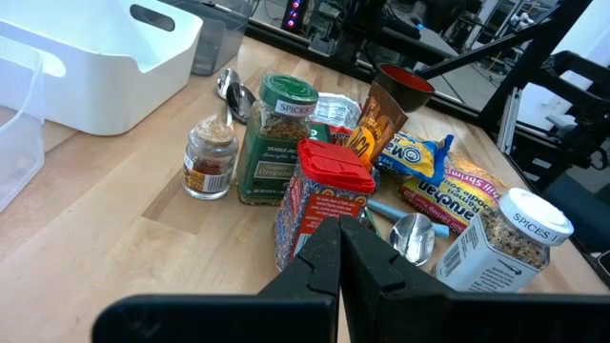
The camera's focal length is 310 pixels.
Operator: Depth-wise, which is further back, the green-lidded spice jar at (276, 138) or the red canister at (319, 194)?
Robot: The green-lidded spice jar.
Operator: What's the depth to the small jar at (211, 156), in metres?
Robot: About 0.234 metres.
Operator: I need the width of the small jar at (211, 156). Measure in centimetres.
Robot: About 3.8 centimetres.
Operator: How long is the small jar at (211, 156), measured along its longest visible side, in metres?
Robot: About 0.068 metres.
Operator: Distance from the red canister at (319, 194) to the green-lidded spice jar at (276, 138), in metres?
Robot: About 0.067 metres.
